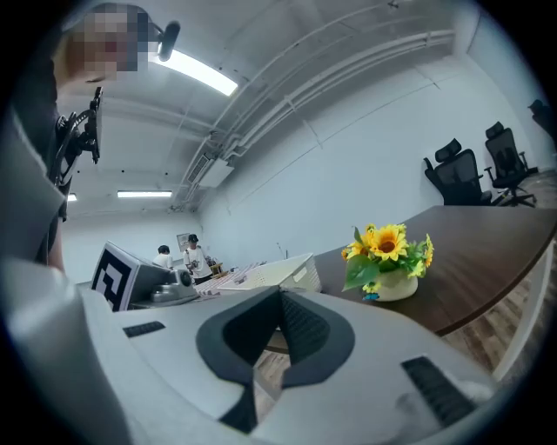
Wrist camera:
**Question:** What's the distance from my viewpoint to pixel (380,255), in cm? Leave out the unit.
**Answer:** 20.1

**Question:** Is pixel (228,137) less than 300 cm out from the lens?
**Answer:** Yes

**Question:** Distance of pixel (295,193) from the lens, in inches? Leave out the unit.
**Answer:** 84.2

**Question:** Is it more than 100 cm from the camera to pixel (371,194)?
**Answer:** Yes

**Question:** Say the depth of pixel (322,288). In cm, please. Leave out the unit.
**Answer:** 42.5

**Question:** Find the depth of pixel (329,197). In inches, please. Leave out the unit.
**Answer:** 72.8

